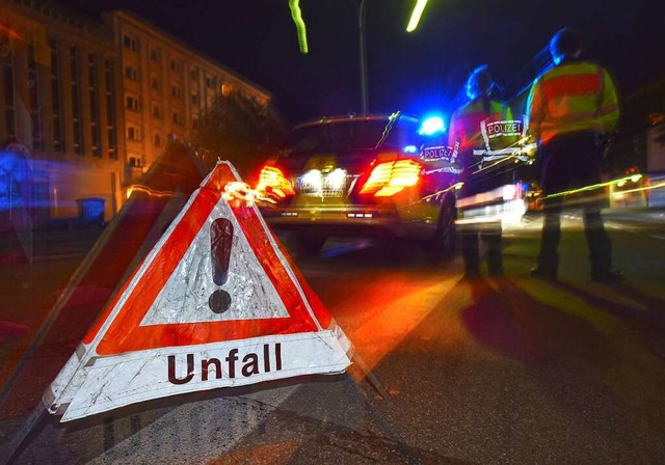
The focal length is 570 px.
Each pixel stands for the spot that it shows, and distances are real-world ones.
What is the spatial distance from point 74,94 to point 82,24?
5.58 meters

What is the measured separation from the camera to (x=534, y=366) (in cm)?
336

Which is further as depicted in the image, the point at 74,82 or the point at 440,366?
the point at 74,82

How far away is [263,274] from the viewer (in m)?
2.70

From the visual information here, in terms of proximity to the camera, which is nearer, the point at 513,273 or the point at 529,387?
the point at 529,387

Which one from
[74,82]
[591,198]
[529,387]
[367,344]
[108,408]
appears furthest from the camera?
[74,82]

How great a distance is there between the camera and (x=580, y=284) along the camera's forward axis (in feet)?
18.1

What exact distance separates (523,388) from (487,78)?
14.3ft

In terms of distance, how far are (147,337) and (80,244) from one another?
12180 mm

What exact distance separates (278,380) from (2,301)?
13.4ft

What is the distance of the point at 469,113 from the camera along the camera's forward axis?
6461 millimetres

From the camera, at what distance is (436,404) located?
2.86 metres

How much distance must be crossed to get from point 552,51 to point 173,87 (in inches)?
2075

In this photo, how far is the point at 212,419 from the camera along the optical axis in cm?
273

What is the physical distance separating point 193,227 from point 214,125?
33111mm

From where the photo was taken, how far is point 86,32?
4325 centimetres

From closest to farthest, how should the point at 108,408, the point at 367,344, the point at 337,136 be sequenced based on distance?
the point at 108,408 → the point at 367,344 → the point at 337,136

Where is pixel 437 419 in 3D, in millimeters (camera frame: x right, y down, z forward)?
(500, 890, 2682)

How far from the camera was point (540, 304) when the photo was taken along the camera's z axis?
4809mm

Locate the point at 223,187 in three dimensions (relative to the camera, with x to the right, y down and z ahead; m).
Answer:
(-0.52, -0.22, 2.72)

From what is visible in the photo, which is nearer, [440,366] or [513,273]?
[440,366]

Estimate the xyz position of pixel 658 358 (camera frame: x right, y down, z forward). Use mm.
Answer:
(1980, 767, 3436)

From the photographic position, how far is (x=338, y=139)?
671 centimetres
